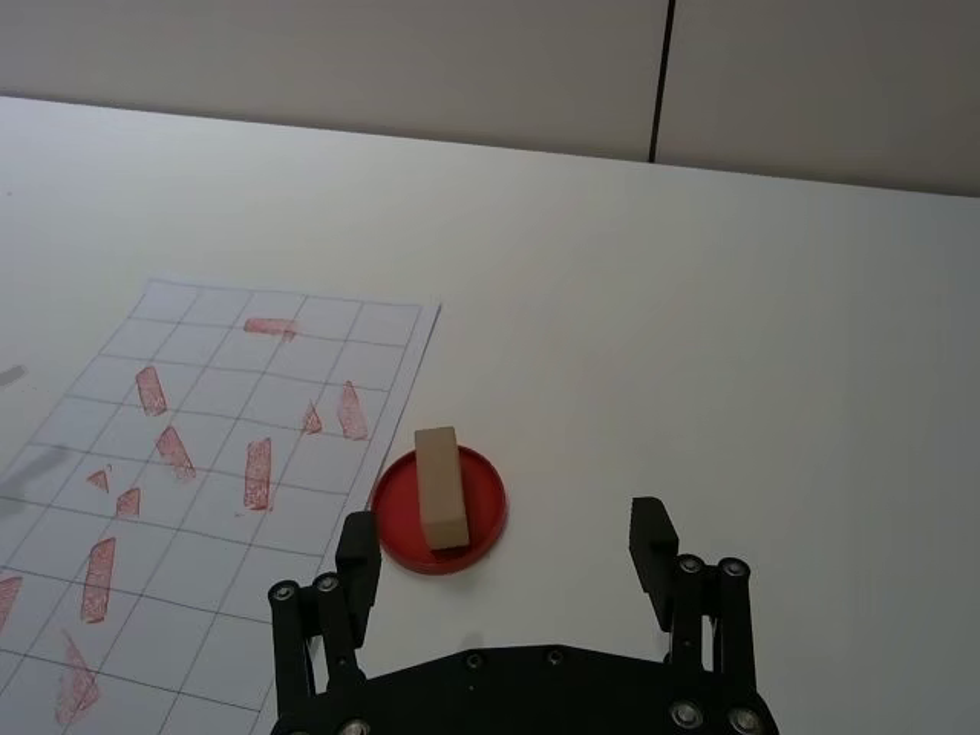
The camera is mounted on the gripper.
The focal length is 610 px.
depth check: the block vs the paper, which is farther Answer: The paper.
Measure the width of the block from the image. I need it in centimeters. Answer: About 1.8 centimetres.
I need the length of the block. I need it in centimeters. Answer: 5.1 centimetres.
